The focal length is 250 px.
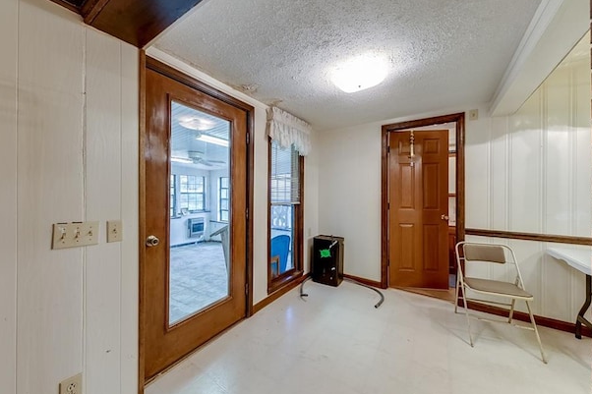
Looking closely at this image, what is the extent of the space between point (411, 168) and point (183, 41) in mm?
2956

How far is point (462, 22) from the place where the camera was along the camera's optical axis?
4.61ft

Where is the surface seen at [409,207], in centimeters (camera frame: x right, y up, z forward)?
(151, -14, 337)

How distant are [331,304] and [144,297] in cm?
198

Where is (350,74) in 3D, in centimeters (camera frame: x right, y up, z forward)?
(40, 92, 185)

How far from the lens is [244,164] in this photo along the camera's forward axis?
7.96ft

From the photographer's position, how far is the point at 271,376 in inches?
66.7

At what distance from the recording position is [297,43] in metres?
1.60

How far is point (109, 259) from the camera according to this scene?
1.29 m

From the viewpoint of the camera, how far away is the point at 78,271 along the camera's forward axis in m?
1.18

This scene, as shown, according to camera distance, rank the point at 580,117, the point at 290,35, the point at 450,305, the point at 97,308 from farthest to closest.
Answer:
the point at 450,305 > the point at 580,117 > the point at 290,35 > the point at 97,308

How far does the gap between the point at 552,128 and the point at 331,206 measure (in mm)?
2421

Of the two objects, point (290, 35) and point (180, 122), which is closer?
point (290, 35)

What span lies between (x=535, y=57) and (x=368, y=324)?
236cm

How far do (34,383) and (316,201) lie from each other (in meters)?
3.18

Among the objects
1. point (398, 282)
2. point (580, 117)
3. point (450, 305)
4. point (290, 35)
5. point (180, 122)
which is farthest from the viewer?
point (398, 282)

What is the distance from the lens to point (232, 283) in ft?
7.57

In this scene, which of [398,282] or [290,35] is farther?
[398,282]

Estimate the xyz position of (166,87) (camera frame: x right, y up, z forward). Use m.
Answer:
(-0.93, 0.78, 1.73)

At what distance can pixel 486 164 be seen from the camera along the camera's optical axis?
268 cm

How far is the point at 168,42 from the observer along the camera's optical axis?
5.20ft

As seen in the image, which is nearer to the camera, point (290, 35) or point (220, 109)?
point (290, 35)

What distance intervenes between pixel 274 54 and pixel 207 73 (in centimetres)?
63
